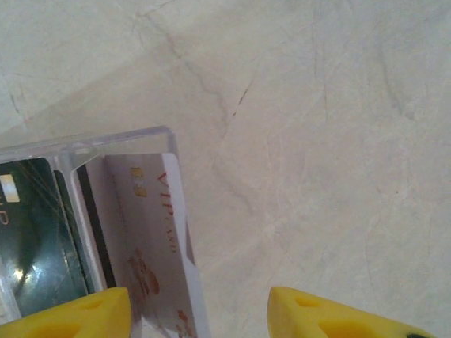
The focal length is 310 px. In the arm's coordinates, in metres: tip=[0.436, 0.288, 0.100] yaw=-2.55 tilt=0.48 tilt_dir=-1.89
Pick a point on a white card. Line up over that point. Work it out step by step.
White card: at (150, 241)
Where the gripper would land: (174, 273)
Error right in the picture ≈ -0.005 m
Error up in the picture ≈ 0.007 m
Picture right, in the arm's axes = (cos(yaw), sin(yaw)) = (cos(-2.55), sin(-2.55)) = (-0.830, -0.558)
Picture up, in the arm's axes = (-sin(yaw), cos(yaw)) = (0.558, -0.830)
Move = error right × picture right + error up × picture up = -0.005 × (-0.830, -0.558) + 0.007 × (0.558, -0.830) = (0.008, -0.003) m
Goal = tip + move = (0.436, 0.288) + (0.008, -0.003) = (0.444, 0.285) m
Distance to move = √(0.008² + (-0.003)²) = 0.009 m
Lined up already (within 0.02 m)? 0.009 < 0.02, so yes
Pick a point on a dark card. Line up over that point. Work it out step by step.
Dark card: at (32, 233)
Where the gripper would land: (174, 273)
Error right in the picture ≈ -0.048 m
Error up in the picture ≈ 0.014 m
Picture right, in the arm's axes = (cos(yaw), sin(yaw)) = (cos(-2.55), sin(-2.55)) = (-0.830, -0.558)
Picture up, in the arm's axes = (-sin(yaw), cos(yaw)) = (0.558, -0.830)
Move = error right × picture right + error up × picture up = -0.048 × (-0.830, -0.558) + 0.014 × (0.558, -0.830) = (0.048, 0.015) m
Goal = tip + move = (0.436, 0.288) + (0.048, 0.015) = (0.484, 0.303) m
Distance to move = √(0.048² + 0.015²) = 0.050 m
Lined up already (within 0.02 m)? 0.050 ≥ 0.02, so no
